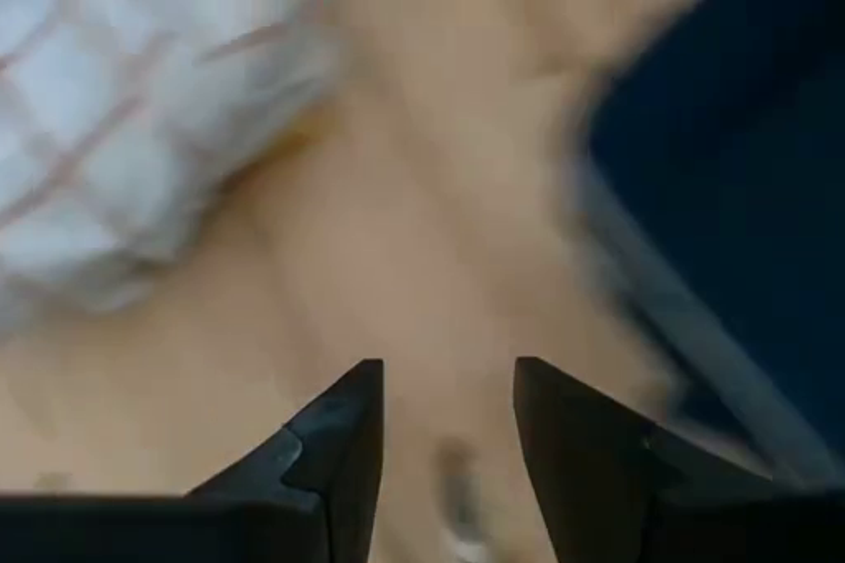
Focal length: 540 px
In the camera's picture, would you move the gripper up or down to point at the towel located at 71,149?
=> up
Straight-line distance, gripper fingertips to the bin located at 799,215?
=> 28 centimetres
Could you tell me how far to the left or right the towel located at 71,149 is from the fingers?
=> 17 centimetres to the left
